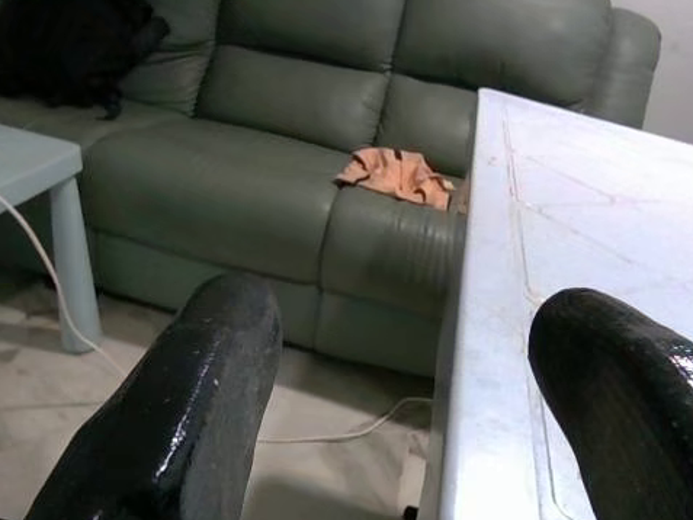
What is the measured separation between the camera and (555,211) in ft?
1.489

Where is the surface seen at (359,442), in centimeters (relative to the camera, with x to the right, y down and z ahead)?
(2.8, 36.1, 117.5)

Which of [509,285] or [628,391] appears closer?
[628,391]

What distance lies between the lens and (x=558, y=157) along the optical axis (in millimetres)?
608

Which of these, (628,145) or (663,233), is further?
(628,145)

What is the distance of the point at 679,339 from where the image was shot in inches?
3.01

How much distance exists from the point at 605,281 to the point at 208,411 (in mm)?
338

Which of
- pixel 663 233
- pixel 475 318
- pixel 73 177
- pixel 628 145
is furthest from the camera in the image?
pixel 73 177

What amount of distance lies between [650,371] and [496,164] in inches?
19.08

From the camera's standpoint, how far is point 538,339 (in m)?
0.102

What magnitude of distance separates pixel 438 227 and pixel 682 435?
108.7cm

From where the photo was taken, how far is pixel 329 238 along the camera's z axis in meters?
1.136

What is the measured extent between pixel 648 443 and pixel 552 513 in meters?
0.135

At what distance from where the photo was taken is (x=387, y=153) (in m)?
1.312

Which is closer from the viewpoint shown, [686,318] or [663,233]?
[686,318]

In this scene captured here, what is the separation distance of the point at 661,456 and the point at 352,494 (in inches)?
42.35

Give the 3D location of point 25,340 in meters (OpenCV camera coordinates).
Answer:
(-0.661, 0.167, 1.248)

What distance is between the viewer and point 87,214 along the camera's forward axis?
4.033 ft

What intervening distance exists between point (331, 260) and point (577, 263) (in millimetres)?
797

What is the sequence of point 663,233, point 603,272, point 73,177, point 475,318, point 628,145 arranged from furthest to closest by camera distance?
point 73,177
point 628,145
point 663,233
point 603,272
point 475,318

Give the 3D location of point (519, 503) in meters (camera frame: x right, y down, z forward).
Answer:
(0.055, 0.077, 0.186)

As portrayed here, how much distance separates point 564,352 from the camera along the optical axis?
0.301 feet

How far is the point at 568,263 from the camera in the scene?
14.46 inches
